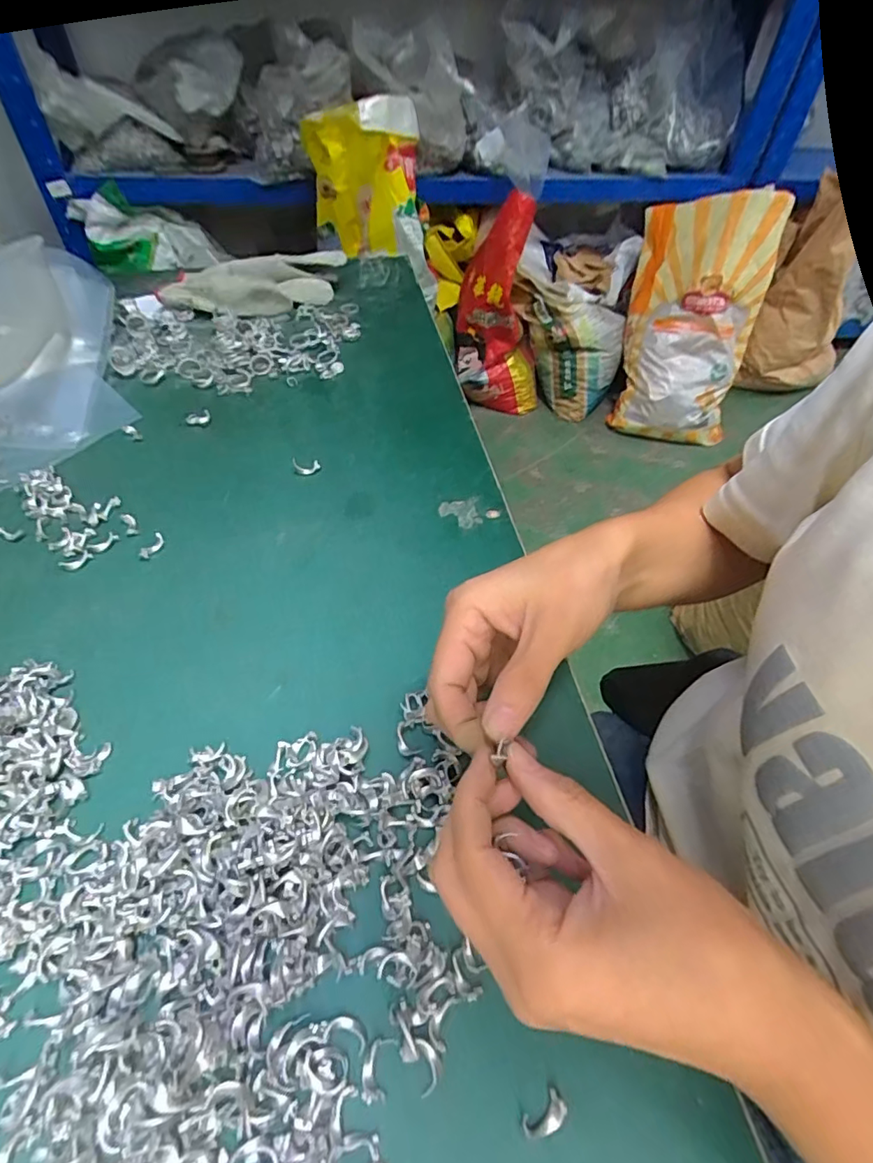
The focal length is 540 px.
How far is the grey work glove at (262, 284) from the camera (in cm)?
59.7
